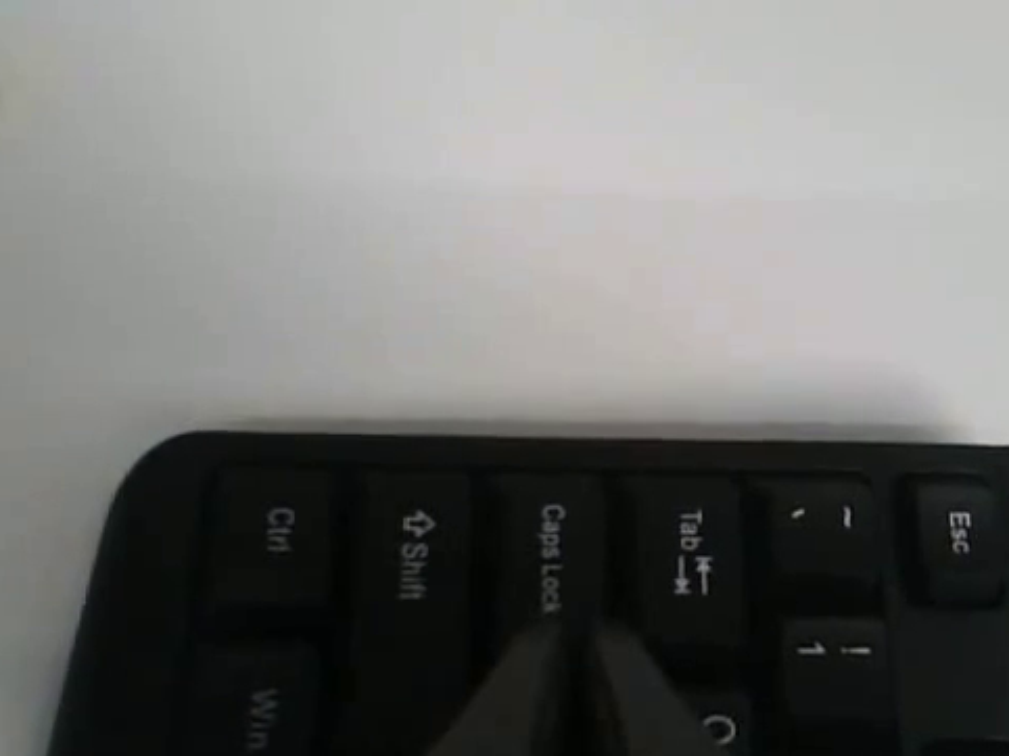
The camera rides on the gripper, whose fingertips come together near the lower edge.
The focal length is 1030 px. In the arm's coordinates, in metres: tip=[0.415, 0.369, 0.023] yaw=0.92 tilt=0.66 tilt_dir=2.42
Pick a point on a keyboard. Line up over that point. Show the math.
Keyboard: pixel (865, 615)
Where the gripper would land: (554, 754)
Gap right in the picture ~ 0.041 m
Gap up in the picture ~ 0.019 m
Picture right, in the arm's axes = (cos(yaw), sin(yaw)) = (cos(0.92), sin(0.92)) = (0.606, 0.796)
Picture up, in the arm's axes = (-sin(yaw), cos(yaw)) = (-0.796, 0.606)
Move = gap right * picture right + gap up * picture up = 0.041 * (0.606, 0.796) + 0.019 * (-0.796, 0.606) = (0.010, 0.044) m
New position = tip + move = (0.415, 0.369) + (0.010, 0.044) = (0.425, 0.413) m
Distance to move = sqrt(0.010**2 + 0.044**2) = 0.045 m
Lined up already (within 0.02 m)? 0.045 >= 0.02, so no
